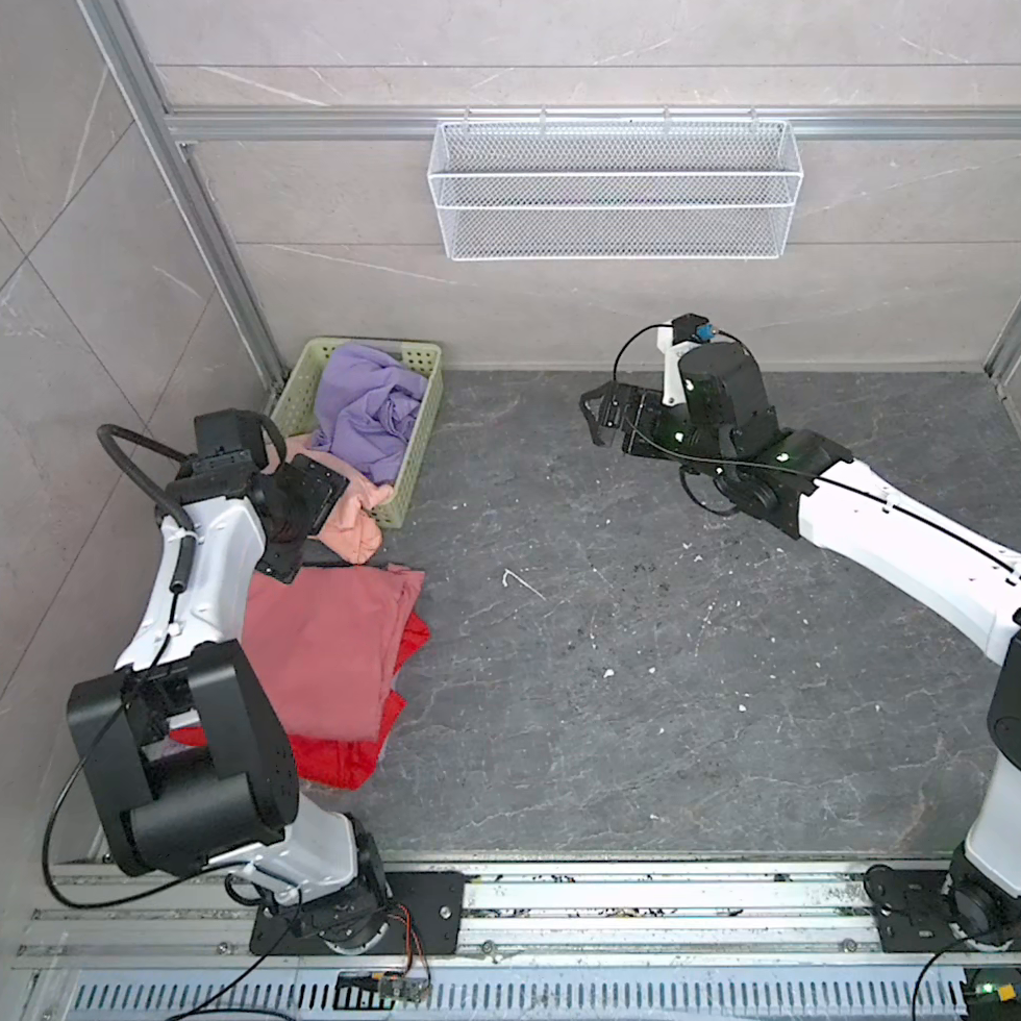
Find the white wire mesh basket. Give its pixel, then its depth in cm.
(504, 199), 95.3 cm
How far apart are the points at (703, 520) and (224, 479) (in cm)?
62.5
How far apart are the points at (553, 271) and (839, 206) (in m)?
0.409
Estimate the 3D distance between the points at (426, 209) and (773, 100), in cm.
43.9
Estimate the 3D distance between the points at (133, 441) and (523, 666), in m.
0.486
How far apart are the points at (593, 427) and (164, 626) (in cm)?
40.8
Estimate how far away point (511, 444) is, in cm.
113.8
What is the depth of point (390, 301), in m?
1.158
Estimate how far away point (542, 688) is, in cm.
90.2
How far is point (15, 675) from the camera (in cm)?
73.4
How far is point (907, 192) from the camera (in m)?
1.021
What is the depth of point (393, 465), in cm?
101.6
